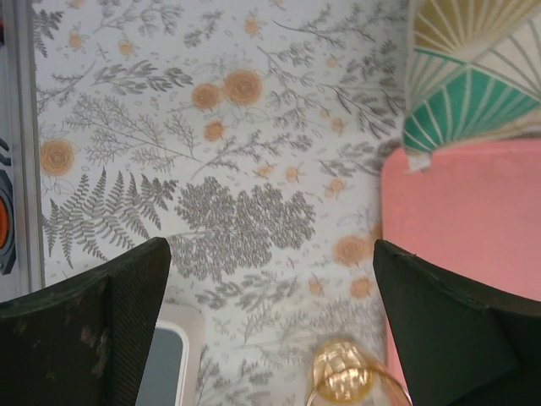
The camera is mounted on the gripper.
How far forward of the tool tip is the salmon-pink tray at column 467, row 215, along the tool axis, in m? Return JSON.
Answer: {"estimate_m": 0.124}
sideways move needed to align with the salmon-pink tray, in m? Return JSON. Count right as positive.
Answer: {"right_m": 0.197}
